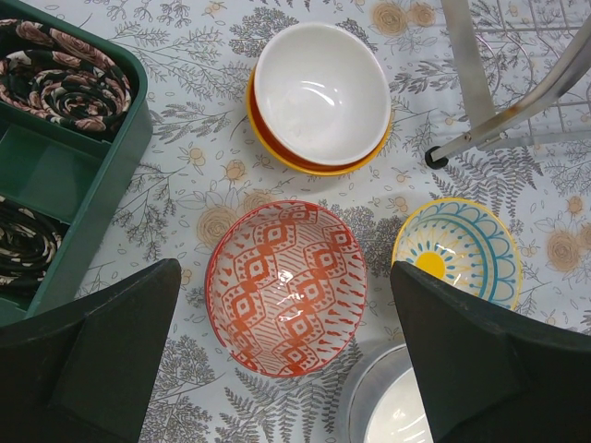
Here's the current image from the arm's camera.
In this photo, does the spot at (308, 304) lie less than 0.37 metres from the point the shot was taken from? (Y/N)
Y
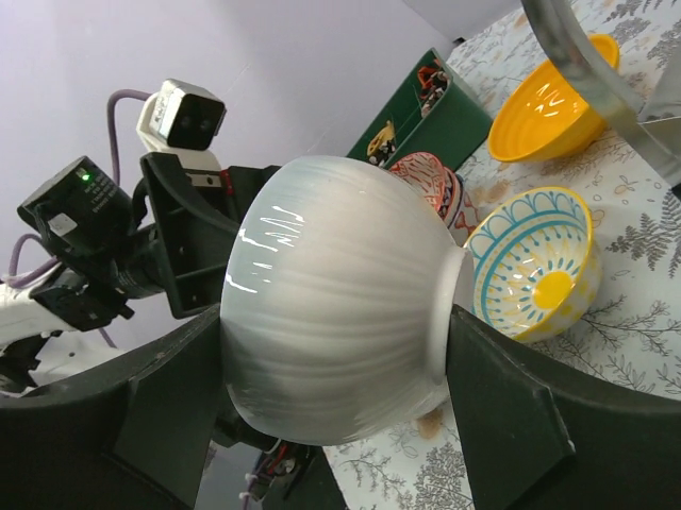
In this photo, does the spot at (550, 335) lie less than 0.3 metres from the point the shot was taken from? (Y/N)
Y
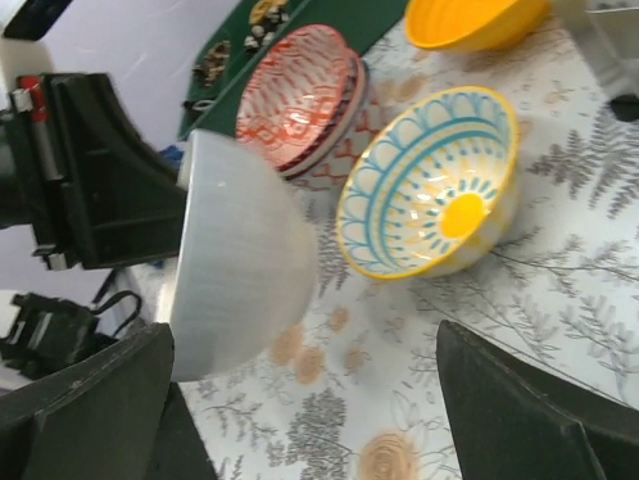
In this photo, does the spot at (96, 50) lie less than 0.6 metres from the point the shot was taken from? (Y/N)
N
